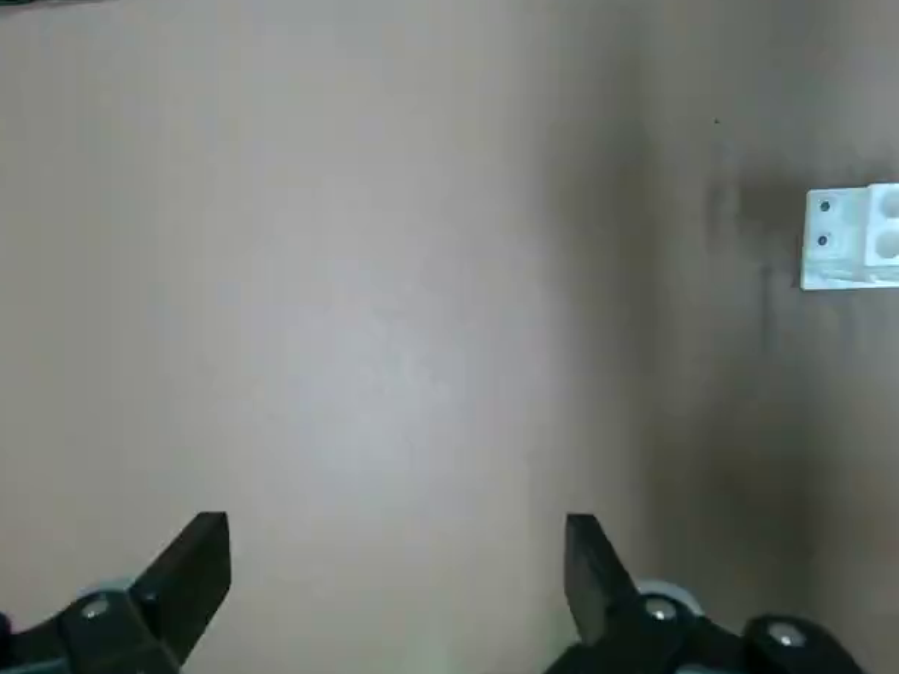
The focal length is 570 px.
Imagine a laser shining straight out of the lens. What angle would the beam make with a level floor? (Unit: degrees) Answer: around 78°
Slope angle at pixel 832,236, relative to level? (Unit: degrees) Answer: around 22°
